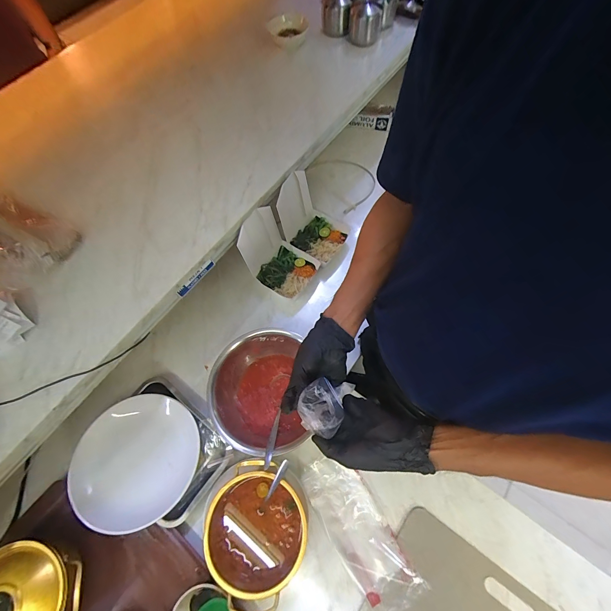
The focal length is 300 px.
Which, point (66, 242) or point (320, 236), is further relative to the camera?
point (320, 236)

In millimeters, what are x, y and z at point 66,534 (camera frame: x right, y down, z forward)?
(-454, 434, 567)

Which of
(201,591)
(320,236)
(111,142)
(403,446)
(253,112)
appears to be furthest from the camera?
(253,112)

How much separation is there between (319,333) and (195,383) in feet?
1.22

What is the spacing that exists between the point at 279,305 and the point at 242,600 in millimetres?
543

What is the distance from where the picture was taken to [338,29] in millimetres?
762

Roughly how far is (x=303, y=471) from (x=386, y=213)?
1.679 feet

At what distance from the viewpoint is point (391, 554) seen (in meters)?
0.53

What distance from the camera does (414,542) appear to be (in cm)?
54.0

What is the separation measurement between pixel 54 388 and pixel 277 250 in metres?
0.52

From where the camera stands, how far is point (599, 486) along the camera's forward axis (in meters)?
0.29

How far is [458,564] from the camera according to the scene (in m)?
0.53

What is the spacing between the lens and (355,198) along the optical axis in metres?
0.85

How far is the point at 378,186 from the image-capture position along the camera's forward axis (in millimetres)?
883

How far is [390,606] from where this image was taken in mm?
499

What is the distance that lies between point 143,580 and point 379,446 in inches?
21.27

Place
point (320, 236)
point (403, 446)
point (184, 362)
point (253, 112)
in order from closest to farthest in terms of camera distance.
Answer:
point (403, 446)
point (184, 362)
point (320, 236)
point (253, 112)

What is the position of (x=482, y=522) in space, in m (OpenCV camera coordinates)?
(0.331, 0.406, 0.559)

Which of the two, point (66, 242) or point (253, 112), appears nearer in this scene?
point (66, 242)

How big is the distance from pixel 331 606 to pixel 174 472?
36.4cm

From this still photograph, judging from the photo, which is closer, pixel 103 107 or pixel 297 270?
pixel 297 270

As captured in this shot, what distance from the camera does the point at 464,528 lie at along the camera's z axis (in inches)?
21.79

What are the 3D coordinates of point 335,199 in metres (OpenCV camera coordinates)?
(0.083, -0.298, 0.835)
